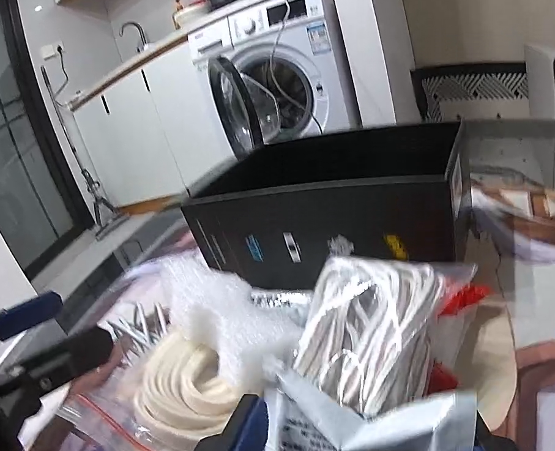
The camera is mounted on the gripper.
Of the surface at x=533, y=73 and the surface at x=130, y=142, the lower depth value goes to the surface at x=533, y=73.
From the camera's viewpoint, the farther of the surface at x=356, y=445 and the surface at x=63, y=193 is the surface at x=63, y=193.
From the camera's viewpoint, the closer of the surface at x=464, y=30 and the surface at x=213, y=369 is the surface at x=213, y=369.
